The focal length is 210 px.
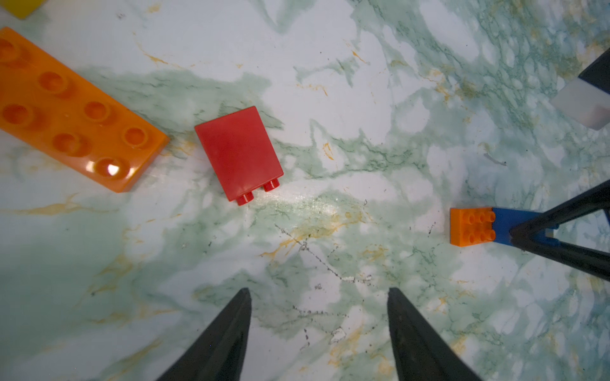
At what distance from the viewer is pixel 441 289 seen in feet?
0.636

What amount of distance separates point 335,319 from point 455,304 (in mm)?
130

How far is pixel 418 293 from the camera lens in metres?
0.182

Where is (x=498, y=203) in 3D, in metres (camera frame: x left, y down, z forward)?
(-0.200, 0.026, 0.233)

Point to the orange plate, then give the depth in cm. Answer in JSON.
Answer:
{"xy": [471, 230], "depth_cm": 19.5}

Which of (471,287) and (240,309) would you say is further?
(471,287)

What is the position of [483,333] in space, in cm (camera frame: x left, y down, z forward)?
(-17.1, 14.8, 21.8)

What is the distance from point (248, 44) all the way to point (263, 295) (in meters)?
0.142

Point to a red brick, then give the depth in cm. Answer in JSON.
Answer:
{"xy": [237, 153], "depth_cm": 11.1}

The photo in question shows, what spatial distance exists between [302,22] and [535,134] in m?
0.320

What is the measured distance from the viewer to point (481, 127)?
223 millimetres

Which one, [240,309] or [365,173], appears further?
[365,173]

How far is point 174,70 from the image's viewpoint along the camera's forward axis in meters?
0.112

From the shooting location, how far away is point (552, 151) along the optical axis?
290 millimetres

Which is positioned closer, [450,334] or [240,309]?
[240,309]

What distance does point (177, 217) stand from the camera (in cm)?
11.2

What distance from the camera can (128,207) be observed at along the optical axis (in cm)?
10.4

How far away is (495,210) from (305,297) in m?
0.199

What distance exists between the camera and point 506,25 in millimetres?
247
